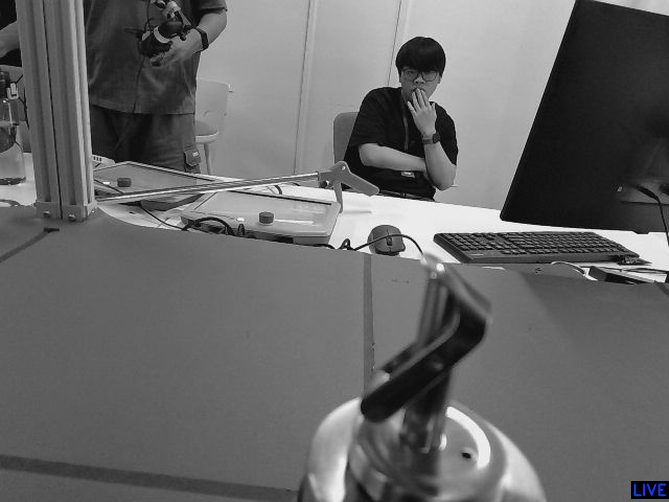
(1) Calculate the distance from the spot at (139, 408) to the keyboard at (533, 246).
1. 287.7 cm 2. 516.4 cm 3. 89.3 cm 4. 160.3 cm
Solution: 3
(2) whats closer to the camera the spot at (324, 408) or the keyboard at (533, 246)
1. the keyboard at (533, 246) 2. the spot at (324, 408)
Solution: 2
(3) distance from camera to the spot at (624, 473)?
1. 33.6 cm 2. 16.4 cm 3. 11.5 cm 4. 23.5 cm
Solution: 1
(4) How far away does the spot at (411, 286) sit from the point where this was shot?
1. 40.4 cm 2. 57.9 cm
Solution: 2
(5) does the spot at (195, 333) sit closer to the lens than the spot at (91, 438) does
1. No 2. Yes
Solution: 1
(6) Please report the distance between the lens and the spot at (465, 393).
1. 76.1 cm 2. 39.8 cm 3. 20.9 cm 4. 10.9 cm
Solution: 2
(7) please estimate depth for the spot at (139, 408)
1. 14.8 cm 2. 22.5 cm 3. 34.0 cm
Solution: 3
